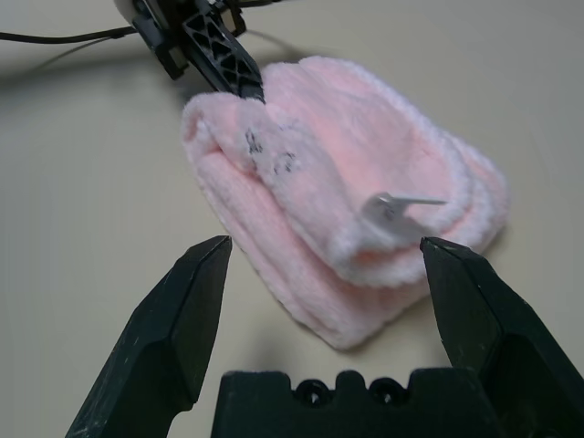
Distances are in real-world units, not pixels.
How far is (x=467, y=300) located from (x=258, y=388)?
0.059 metres

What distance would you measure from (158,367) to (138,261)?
0.383 ft

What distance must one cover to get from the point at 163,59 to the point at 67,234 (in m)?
0.119

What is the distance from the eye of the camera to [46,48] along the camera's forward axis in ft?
1.109

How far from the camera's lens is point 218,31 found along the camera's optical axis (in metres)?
0.207

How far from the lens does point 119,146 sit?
0.800 ft

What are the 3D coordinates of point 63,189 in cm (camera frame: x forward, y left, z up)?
(21.4, 13.6, 1.8)

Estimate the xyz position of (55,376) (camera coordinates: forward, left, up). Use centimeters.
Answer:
(14.4, 9.5, -6.3)

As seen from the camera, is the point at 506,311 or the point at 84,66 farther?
the point at 84,66

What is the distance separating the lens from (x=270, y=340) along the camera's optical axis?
0.520 feet

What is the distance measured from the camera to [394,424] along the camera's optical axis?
0.056 m

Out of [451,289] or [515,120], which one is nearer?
[451,289]

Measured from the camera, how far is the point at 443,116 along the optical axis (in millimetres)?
281

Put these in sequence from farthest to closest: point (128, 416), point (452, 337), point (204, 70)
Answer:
1. point (204, 70)
2. point (452, 337)
3. point (128, 416)

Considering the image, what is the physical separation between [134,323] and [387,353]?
0.114 metres

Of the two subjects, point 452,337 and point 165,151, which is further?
point 165,151

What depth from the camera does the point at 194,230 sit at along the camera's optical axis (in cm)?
19.9

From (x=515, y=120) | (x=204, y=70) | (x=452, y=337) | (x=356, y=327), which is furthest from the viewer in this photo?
(x=515, y=120)

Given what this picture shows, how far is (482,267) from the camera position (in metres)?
0.095

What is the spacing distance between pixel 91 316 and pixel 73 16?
0.378 m

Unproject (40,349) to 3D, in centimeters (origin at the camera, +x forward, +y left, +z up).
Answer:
(15.1, 10.5, -5.5)

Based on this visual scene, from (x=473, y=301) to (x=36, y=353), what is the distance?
167 millimetres

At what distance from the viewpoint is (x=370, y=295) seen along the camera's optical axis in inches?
5.96
